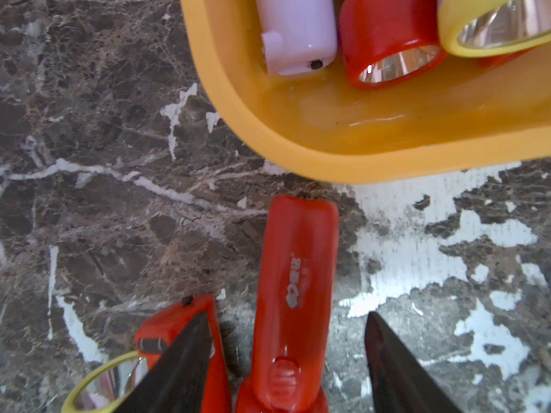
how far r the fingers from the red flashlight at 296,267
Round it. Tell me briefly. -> Roughly 2 centimeters.
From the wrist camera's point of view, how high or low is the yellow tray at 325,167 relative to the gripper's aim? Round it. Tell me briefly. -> About 5 centimeters up.
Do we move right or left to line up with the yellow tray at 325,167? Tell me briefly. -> From what I can see, right.
